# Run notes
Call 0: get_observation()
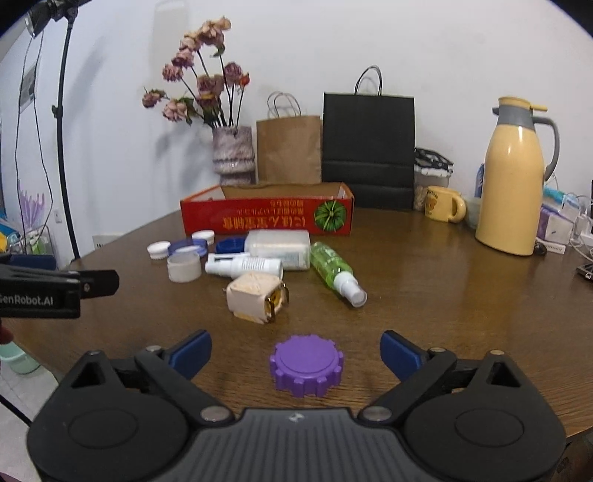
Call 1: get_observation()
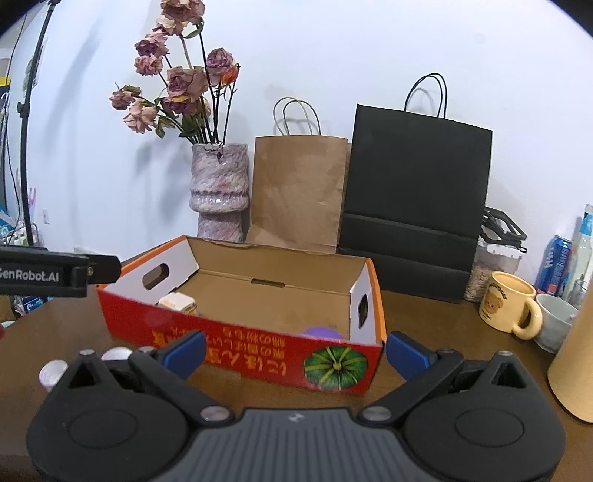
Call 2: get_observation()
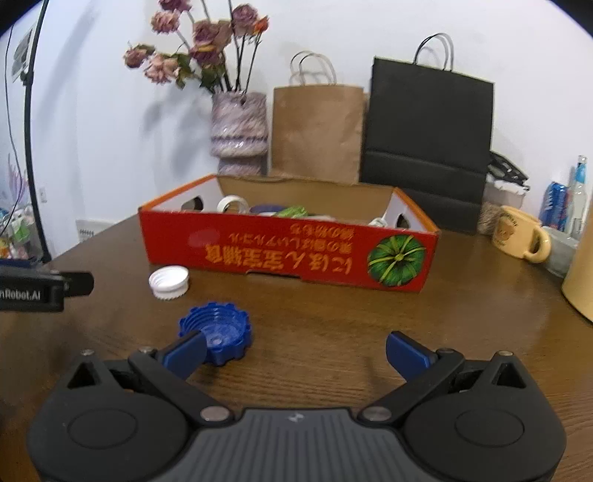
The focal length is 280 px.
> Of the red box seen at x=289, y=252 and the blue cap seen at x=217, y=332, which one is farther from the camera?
The red box.
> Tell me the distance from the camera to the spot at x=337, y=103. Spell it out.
Twenty inches.
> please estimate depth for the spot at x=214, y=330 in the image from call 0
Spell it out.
Ten inches.
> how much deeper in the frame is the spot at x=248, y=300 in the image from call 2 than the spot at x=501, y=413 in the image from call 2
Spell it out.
Eight inches.
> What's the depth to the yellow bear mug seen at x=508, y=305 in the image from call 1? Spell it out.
Fourteen inches.
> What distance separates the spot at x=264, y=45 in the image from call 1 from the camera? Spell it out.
Twenty inches.
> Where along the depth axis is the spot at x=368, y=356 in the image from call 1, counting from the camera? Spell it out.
Nine inches.
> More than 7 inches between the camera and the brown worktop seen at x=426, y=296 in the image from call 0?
Yes.
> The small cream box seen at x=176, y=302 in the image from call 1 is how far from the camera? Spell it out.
Twelve inches.
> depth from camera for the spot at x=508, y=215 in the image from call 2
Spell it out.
Sixteen inches.
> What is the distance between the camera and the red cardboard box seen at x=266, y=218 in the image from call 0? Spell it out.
Twenty inches.
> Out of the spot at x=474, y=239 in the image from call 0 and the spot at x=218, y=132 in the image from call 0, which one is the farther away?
The spot at x=218, y=132 in the image from call 0.
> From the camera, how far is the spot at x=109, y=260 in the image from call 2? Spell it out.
Twelve inches.
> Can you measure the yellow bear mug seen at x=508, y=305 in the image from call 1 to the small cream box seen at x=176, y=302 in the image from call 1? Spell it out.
Twenty inches.
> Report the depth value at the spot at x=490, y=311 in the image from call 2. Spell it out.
Ten inches.
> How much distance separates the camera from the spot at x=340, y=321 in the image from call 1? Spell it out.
Fifteen inches.
